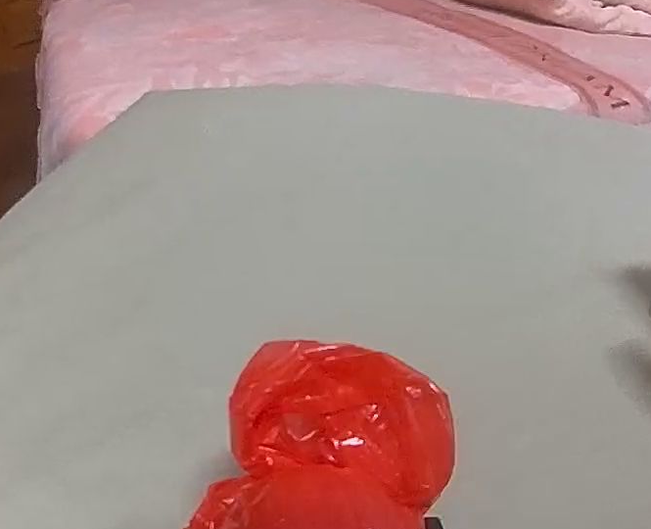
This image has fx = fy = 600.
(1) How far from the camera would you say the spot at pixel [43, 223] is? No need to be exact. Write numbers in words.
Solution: twenty-seven centimetres
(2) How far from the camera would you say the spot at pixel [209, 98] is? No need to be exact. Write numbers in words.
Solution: forty-one centimetres
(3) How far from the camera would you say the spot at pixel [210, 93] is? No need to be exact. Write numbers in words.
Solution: forty-one centimetres
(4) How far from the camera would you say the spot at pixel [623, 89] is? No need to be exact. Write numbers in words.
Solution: seventy-four centimetres
